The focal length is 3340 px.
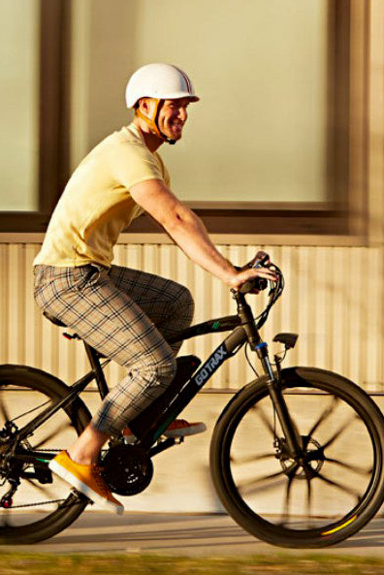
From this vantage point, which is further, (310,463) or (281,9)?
(281,9)

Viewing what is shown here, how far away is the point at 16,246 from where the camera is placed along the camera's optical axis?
16.7 m

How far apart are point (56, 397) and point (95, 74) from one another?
10.9 ft

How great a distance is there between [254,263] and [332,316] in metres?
2.97

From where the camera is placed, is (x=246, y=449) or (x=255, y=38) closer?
(x=246, y=449)

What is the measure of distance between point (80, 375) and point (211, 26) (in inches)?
74.2

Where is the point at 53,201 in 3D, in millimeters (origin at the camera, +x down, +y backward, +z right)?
(-436, -16908, -698)

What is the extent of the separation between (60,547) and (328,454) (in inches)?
48.8

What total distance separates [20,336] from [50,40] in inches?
60.5

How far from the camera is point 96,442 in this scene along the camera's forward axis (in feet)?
44.1

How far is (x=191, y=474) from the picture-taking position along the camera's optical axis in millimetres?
16348

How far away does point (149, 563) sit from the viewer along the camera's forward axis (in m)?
13.3

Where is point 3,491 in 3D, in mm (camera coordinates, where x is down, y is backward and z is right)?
(898, -14733, -832)

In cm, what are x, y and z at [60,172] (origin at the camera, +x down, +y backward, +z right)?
(-59, -1700, -67)

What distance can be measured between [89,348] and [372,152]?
3.06 meters

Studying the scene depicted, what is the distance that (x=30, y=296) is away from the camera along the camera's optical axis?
54.3 ft

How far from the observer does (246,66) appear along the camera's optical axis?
55.4 feet

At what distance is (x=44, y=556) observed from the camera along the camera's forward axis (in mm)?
13655

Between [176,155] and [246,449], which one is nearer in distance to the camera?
[246,449]

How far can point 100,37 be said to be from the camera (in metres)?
16.9

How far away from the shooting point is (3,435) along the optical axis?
45.9 ft
